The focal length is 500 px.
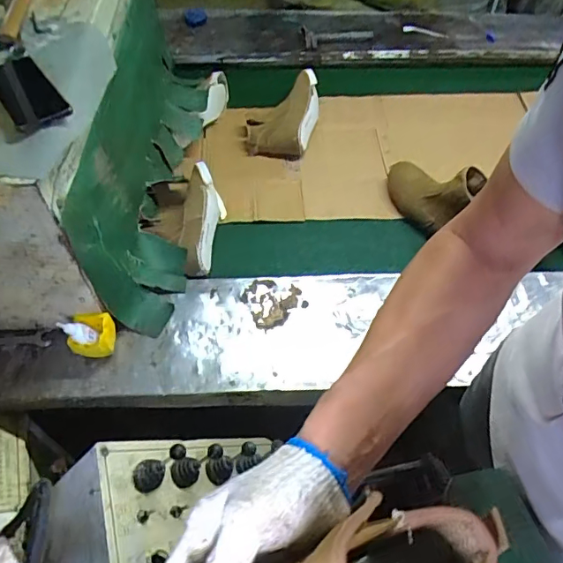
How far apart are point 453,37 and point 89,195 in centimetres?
119.0

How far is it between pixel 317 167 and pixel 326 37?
0.434 metres

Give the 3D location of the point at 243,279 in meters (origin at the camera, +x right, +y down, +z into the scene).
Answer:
(-0.072, -0.004, 0.932)

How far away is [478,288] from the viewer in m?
0.418

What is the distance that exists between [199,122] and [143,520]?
879 millimetres

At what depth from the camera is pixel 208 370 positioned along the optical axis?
834 mm

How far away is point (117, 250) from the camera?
2.767 ft

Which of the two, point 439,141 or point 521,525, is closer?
point 521,525

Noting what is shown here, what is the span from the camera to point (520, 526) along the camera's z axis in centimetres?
43.7

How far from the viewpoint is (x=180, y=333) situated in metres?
0.875

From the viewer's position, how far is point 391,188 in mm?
1099

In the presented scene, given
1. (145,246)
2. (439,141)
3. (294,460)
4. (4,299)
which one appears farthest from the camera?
(439,141)

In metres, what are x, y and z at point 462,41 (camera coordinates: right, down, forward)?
(0.523, -0.690, 1.432)

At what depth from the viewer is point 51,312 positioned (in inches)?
32.19

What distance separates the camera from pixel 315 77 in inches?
49.06

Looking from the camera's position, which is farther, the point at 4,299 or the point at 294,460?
the point at 4,299

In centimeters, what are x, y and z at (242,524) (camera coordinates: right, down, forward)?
(-2.4, 15.0, 30.6)

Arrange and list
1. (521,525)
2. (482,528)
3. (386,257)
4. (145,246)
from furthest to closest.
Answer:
(386,257), (145,246), (521,525), (482,528)

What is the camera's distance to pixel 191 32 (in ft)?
4.575

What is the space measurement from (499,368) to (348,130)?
31.94 inches

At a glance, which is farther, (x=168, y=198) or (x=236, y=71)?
(x=236, y=71)

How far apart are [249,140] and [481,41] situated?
0.798 metres

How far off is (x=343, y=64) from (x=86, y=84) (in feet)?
2.461
